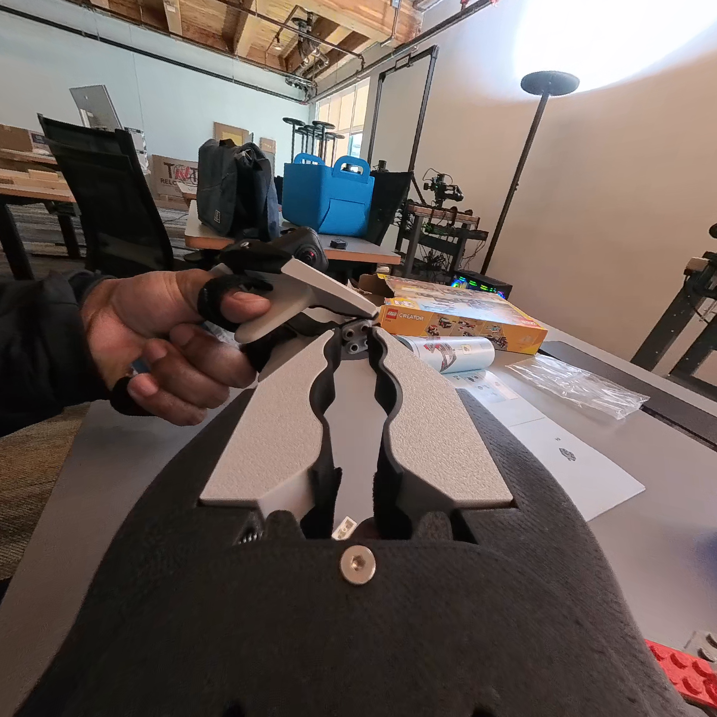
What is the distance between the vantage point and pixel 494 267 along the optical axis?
3.135m

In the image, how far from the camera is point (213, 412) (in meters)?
0.256

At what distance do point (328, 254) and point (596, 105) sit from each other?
2.700m

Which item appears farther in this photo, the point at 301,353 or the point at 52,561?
the point at 52,561

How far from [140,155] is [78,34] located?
6.423 feet

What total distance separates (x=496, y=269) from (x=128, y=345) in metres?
3.451

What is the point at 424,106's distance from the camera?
2316 millimetres

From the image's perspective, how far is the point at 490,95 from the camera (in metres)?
2.979

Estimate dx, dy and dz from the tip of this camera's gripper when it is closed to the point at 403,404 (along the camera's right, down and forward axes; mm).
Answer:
(15, 29, -63)

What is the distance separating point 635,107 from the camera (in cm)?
204.4

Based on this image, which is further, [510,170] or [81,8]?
[81,8]

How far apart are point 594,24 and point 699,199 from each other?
1.548m

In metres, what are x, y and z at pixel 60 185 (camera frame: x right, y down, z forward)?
(-1.951, -1.135, 1.968)

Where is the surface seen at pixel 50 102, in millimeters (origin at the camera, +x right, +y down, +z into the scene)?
(-4639, -3862, 4538)

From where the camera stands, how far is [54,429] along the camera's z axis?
3.674ft

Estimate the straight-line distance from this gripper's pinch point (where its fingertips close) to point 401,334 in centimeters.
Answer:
31.9

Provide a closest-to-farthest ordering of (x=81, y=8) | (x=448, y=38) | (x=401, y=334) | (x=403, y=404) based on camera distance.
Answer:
(x=403, y=404)
(x=401, y=334)
(x=448, y=38)
(x=81, y=8)

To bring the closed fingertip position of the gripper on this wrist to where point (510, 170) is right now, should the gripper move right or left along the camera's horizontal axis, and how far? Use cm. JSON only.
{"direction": "right", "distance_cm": 145.6}

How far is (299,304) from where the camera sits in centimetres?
16.6

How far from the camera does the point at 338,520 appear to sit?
0.190 metres

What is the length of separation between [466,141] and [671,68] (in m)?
1.695

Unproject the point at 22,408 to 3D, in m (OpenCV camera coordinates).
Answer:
(-0.211, 0.031, 0.189)

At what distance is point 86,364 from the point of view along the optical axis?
0.190m

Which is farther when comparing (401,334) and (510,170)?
(510,170)

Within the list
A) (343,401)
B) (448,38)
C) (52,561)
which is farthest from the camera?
(448,38)

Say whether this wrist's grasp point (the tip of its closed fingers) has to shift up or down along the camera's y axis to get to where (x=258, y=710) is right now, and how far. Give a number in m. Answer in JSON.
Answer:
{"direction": "down", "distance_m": 0.058}

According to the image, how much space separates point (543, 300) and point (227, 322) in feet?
10.246
